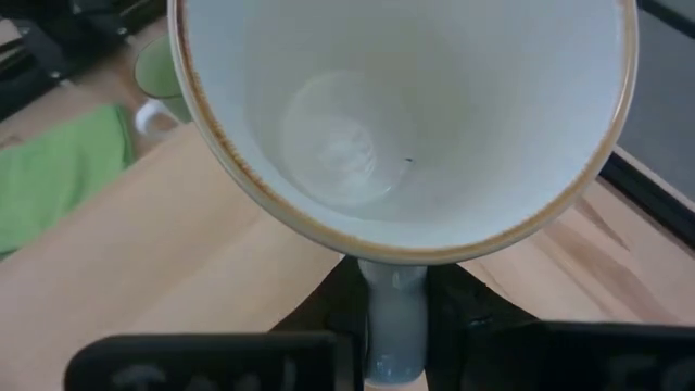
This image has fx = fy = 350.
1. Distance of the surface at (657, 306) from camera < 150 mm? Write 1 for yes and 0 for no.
0
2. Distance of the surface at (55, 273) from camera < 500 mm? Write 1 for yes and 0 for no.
1
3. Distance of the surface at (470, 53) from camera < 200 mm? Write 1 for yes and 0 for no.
1
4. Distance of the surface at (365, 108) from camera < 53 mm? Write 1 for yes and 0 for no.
0
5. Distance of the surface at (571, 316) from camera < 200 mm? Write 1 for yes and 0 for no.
0
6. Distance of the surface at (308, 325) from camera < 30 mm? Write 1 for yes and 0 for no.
0
